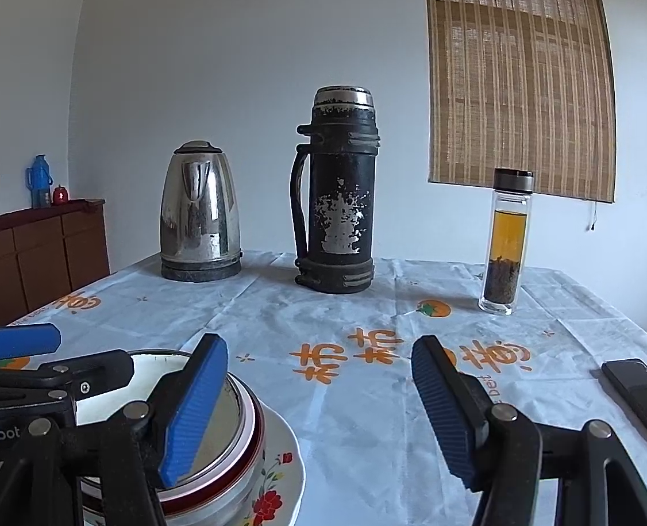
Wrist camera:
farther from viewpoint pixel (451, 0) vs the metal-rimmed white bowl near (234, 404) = pixel (451, 0)
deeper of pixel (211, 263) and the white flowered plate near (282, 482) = pixel (211, 263)
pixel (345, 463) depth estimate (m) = 0.231
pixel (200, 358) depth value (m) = 0.103
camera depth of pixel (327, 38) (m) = 1.607
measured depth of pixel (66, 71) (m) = 1.899
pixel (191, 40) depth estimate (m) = 1.731
